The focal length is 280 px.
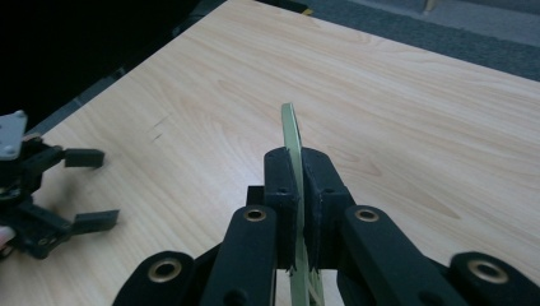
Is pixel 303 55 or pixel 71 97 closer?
pixel 303 55

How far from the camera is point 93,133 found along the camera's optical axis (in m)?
0.391

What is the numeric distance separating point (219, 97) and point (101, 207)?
0.642 ft

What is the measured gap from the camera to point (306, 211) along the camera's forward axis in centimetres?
8.7

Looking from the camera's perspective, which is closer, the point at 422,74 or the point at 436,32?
the point at 422,74

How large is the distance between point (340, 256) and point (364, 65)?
0.327 metres

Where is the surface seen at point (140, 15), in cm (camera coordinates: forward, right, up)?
(119.7, -56.0, 59.5)

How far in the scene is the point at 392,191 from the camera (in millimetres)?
255

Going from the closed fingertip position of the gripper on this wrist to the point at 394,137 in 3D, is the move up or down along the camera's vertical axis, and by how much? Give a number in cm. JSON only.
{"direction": "up", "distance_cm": 2.3}

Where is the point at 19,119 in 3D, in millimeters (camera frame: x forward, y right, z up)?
(245, -223, 30)

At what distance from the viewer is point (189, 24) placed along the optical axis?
5.437ft

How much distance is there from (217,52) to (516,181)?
0.401 meters

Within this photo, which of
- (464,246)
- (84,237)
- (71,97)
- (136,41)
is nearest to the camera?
(464,246)

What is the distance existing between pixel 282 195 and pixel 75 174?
14.73 inches

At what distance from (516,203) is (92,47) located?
1328 millimetres

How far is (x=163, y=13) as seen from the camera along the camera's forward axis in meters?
1.286

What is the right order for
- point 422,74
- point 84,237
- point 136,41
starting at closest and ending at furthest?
point 84,237, point 422,74, point 136,41

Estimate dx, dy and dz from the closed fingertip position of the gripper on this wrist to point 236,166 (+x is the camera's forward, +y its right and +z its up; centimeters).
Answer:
(19.5, -4.6, -0.9)

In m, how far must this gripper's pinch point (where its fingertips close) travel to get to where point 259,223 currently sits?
0.047

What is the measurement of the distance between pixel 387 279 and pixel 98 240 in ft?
1.059

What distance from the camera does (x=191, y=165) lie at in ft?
1.057

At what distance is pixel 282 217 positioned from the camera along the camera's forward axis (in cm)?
7.7

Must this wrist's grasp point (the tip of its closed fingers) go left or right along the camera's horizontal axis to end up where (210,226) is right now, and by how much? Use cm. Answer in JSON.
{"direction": "left", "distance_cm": 6.7}

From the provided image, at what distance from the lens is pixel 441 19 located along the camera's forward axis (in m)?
1.238

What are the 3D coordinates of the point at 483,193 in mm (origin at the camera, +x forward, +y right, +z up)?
(238, 185, -35)

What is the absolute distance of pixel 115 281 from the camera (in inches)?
10.34

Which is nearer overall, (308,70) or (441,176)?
(441,176)
